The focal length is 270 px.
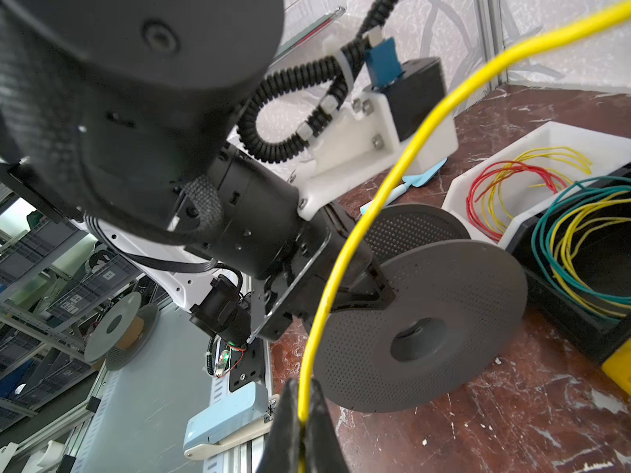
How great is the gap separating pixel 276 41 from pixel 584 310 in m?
0.351

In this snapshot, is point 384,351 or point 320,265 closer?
point 320,265

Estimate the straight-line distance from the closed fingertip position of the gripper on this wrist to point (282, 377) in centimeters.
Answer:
37.2

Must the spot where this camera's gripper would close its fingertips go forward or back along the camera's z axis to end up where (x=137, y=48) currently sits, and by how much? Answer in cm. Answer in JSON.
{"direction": "back", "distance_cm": 4.7}

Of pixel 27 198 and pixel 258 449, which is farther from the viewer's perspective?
pixel 258 449

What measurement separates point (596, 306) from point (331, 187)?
30.1 centimetres

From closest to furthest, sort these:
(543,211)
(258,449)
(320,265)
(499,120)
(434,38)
(320,265) → (543,211) → (258,449) → (499,120) → (434,38)

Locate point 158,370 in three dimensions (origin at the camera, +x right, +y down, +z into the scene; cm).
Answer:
(-37.1, 29.6, 59.9)

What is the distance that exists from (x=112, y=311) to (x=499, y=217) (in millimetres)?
1009

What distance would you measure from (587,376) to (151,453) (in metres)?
0.619

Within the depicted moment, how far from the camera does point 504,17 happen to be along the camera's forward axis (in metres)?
0.616

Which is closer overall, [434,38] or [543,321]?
[543,321]

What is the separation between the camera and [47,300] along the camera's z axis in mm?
2148

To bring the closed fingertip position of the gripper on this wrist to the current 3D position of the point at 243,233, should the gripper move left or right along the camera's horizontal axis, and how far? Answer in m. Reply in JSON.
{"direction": "left", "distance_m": 0.029}

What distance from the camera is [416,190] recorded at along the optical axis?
565mm

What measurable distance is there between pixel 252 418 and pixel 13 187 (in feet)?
1.215

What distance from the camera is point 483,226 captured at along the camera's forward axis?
15.15 inches

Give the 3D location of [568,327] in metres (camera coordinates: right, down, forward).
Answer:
(0.249, 0.084, 0.280)

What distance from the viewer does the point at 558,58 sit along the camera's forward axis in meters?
0.570

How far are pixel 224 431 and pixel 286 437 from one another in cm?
37.5

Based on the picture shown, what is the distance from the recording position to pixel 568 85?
0.565m

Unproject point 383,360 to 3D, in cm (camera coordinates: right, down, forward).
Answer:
(5.4, 9.5, 22.0)

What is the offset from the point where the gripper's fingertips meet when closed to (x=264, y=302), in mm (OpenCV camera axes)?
(-20, -18, 47)

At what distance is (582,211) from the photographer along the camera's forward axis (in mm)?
291

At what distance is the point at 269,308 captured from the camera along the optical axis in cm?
13.7

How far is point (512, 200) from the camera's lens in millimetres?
419

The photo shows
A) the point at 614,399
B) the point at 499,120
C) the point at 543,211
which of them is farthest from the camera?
the point at 499,120
